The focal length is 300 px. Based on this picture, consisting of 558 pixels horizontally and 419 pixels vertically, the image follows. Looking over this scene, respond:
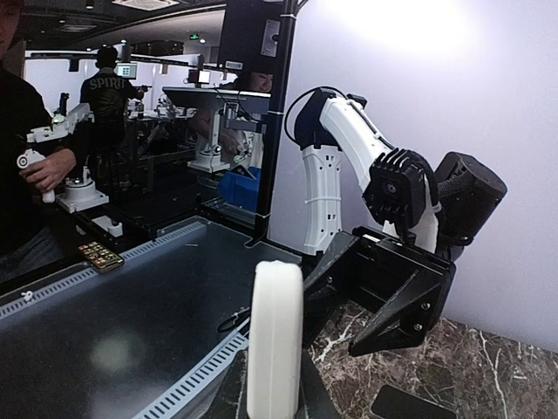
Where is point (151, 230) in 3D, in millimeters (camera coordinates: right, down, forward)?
(-327, 53, 772)

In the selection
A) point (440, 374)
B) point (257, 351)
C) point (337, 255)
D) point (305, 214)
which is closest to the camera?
point (257, 351)

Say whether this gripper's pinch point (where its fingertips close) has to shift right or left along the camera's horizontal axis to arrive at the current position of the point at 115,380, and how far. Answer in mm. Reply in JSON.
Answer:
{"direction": "left", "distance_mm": 236}

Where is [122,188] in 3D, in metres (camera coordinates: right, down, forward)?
(-1.676, -0.242, 3.092)

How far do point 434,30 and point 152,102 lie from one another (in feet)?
11.90

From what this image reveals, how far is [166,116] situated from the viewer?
3.40 m

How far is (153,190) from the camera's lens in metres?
3.21

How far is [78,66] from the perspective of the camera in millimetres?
2478

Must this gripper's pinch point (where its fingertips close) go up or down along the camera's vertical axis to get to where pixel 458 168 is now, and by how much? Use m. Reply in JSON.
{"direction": "up", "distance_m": 0.091}

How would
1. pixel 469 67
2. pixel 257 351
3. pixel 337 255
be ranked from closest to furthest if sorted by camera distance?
1. pixel 257 351
2. pixel 337 255
3. pixel 469 67

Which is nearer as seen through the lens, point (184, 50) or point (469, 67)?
point (469, 67)

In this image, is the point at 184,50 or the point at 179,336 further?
the point at 184,50

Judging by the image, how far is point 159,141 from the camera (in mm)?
3672

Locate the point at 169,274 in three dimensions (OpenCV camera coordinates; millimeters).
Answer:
(-229, 145, 640)

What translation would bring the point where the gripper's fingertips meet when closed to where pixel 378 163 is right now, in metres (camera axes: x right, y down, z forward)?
(0.077, -0.085, 0.110)

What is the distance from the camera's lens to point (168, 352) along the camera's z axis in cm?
43.9

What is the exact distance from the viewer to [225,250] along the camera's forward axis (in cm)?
77.9

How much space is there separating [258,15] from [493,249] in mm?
860

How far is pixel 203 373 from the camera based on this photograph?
1.353ft

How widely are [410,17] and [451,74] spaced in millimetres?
154

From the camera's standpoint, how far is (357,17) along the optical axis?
56.3 centimetres

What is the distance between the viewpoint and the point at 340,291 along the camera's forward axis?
9.84 inches

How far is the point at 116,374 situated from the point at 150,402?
7.5 cm

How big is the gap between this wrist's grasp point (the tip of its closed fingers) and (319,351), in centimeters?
45.1

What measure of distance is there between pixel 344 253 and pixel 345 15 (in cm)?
60.2

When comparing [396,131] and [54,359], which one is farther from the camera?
[396,131]

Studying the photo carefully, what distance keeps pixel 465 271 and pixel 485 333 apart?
164mm
